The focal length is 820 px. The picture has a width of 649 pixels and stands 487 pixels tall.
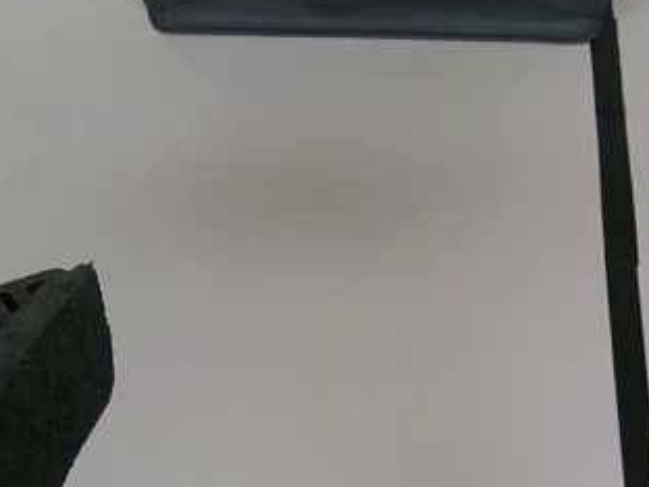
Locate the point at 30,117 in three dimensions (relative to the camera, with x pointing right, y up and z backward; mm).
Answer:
(-181, 79, -540)

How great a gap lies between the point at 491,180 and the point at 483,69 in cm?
8.1

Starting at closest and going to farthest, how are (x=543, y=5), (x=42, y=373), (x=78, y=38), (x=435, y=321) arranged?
(x=42, y=373) → (x=435, y=321) → (x=543, y=5) → (x=78, y=38)

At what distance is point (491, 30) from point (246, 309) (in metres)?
0.235

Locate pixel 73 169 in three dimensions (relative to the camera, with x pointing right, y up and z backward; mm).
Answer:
(-149, 45, -520)

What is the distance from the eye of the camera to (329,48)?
0.537m

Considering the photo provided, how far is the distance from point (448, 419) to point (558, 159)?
0.568 ft

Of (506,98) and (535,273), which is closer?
(535,273)

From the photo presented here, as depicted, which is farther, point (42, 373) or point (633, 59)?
point (633, 59)

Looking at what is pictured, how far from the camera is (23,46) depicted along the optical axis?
56.4 cm

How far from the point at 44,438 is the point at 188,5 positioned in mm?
474

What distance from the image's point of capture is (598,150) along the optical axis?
48.5cm

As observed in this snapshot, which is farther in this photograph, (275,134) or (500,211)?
(275,134)

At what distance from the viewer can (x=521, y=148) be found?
1.613ft

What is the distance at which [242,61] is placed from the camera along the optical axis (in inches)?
21.29

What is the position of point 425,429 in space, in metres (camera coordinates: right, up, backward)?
(0.054, -0.098, -0.429)

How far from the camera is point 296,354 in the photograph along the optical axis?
45.5cm

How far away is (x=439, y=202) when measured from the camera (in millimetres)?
483

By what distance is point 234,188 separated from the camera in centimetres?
50.2

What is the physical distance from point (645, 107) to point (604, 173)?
0.190 feet

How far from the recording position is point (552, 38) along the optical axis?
1.690 feet

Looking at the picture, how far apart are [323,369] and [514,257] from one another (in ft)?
0.413

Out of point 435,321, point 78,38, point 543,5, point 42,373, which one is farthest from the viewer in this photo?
point 78,38
